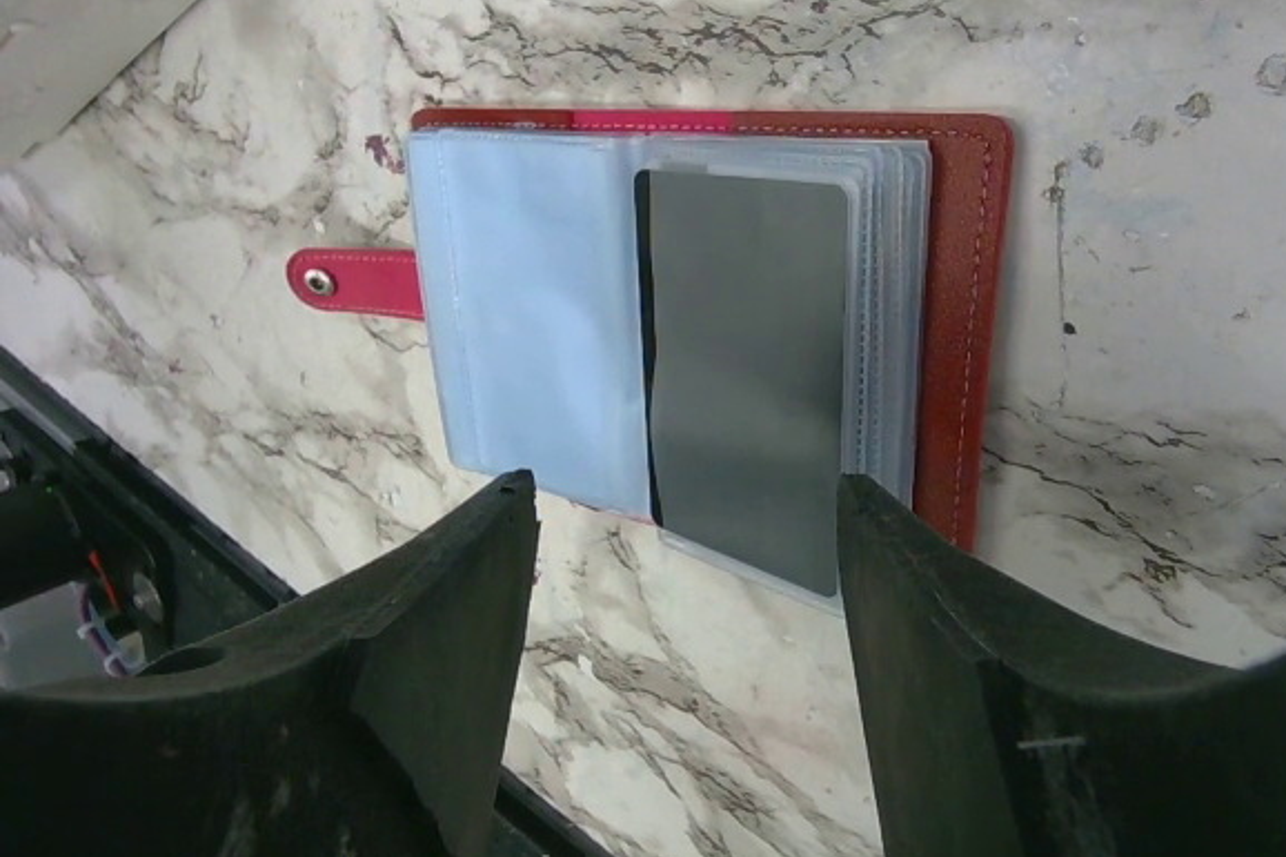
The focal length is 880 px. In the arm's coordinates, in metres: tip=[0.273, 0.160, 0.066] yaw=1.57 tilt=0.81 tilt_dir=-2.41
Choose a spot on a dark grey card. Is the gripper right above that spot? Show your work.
Dark grey card: pixel (744, 254)
Spot straight below the gripper: (795, 428)
Error right in the image: about -0.011 m
Error up in the image: about 0.035 m
Image right, in the arm's axes = (cos(yaw), sin(yaw)) = (cos(1.57), sin(1.57)) = (0.001, 1.000)
Image up, in the arm's axes = (-sin(yaw), cos(yaw)) = (-1.000, 0.001)
Move = error right * image right + error up * image up = -0.011 * (0.001, 1.000) + 0.035 * (-1.000, 0.001) = (-0.035, -0.011) m
Goal = tip + move = (0.273, 0.160) + (-0.035, -0.011) = (0.238, 0.149) m
Length of the move = sqrt((-0.035)^2 + (-0.011)^2) = 0.037 m
Lined up (within 0.02 m)? 0.037 >= 0.02, so no
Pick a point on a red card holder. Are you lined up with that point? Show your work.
Red card holder: pixel (971, 148)
Spot straight below the gripper: (795, 428)
Error right in the image: about 0.029 m
Error up in the image: about 0.055 m
Image right, in the arm's axes = (cos(yaw), sin(yaw)) = (cos(1.57), sin(1.57)) = (0.001, 1.000)
Image up, in the arm's axes = (-sin(yaw), cos(yaw)) = (-1.000, 0.001)
Move = error right * image right + error up * image up = 0.029 * (0.001, 1.000) + 0.055 * (-1.000, 0.001) = (-0.055, 0.029) m
Goal = tip + move = (0.273, 0.160) + (-0.055, 0.029) = (0.218, 0.189) m
Length of the move = sqrt((-0.055)^2 + 0.029^2) = 0.062 m
Lined up (within 0.02 m)? 0.062 >= 0.02, so no
